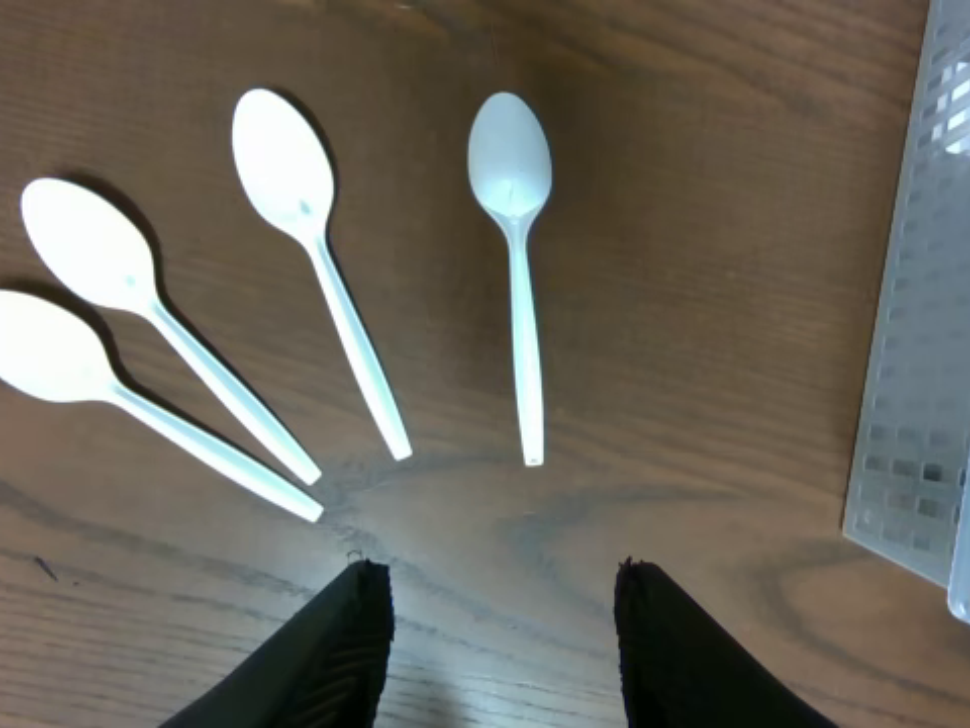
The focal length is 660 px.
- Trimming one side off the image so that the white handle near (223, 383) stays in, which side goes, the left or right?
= right
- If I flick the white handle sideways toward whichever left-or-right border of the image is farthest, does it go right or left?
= right
